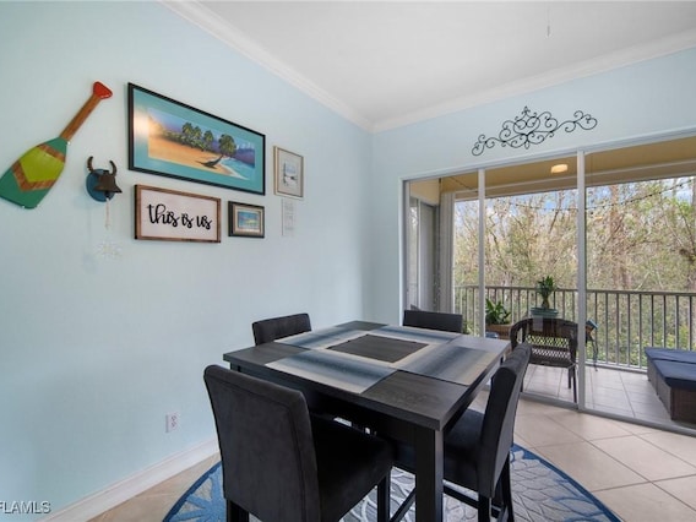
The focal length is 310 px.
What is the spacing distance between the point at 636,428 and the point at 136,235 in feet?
11.9

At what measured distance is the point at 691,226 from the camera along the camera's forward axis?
224 cm

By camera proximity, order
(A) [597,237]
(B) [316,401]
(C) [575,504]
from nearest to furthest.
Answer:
1. (B) [316,401]
2. (C) [575,504]
3. (A) [597,237]

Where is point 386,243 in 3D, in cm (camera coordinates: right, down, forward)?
(45, -21, 361)

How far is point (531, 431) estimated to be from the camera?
2.29 meters

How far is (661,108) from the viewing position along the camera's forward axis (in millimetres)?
2204

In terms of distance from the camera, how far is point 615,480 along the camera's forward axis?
175 cm

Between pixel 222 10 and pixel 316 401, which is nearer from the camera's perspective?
pixel 316 401

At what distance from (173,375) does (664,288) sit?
360 centimetres

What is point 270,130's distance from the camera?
2531mm

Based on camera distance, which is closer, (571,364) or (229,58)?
(229,58)

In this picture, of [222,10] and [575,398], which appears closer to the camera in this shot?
[222,10]

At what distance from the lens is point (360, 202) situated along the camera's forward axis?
11.7 ft

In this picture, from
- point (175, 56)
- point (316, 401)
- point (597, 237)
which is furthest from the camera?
point (597, 237)

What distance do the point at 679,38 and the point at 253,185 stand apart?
3174mm

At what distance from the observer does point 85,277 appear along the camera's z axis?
159 centimetres

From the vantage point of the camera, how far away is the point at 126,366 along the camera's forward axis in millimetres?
1736

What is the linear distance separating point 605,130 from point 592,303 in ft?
4.60

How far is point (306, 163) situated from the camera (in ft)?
9.39

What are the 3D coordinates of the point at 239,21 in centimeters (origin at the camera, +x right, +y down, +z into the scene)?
(-71, -157, 209)

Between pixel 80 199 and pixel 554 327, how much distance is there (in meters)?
3.50

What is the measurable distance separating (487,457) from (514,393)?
240mm

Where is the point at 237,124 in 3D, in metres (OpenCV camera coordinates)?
(-0.79, -0.98, 2.27)
